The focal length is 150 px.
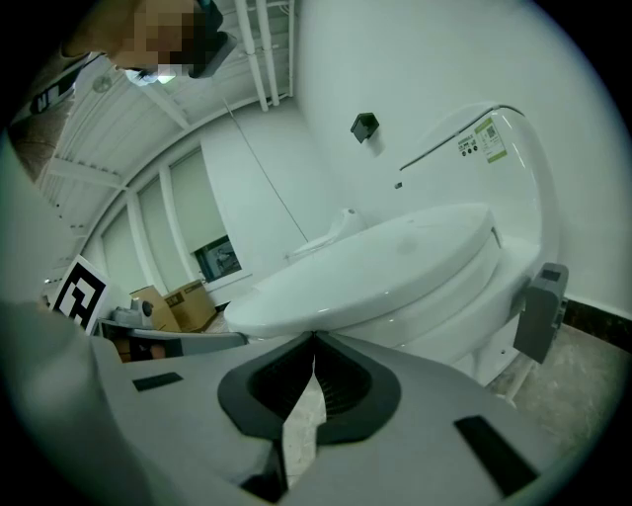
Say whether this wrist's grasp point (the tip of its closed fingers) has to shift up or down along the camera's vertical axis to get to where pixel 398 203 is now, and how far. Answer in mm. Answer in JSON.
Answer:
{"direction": "up", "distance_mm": 388}

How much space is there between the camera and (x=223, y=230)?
1.838 m

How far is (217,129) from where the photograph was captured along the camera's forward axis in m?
1.632

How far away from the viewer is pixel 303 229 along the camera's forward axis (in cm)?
185.4

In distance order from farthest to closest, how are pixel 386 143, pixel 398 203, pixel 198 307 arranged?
pixel 198 307 → pixel 398 203 → pixel 386 143

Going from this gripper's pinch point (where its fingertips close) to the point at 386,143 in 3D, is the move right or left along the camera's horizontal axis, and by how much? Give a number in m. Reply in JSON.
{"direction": "right", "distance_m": 0.440}

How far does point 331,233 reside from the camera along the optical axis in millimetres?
1236

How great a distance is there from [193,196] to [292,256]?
5.806ft

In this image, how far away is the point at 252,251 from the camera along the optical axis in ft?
6.006

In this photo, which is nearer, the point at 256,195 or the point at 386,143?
the point at 386,143

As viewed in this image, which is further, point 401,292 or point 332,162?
point 332,162

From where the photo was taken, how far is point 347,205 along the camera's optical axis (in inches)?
67.61

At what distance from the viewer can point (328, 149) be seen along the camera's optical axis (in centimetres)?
153.3

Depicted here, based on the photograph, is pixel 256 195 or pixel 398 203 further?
pixel 256 195

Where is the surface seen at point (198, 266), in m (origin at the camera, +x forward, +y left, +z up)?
(1.888, 1.748, -0.188)

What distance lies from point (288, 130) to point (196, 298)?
246.7 centimetres

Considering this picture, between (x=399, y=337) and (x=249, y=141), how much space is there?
2500 millimetres

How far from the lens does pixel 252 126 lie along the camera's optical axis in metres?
1.676

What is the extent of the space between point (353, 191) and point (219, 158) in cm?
190.0

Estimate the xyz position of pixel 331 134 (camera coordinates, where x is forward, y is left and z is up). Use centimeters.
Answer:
(130.0, -16.3, 123.8)

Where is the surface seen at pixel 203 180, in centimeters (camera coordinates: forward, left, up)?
(174.8, 164.1, 107.9)

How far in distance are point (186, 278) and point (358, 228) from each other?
232.9 cm

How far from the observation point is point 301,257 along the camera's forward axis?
113.3 centimetres

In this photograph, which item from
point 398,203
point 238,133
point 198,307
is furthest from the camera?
point 238,133

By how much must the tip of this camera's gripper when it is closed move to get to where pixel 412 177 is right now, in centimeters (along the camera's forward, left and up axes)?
(26.4, -29.7, 28.2)

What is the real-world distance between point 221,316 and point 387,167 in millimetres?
2251

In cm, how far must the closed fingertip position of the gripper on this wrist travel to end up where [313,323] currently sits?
1.1
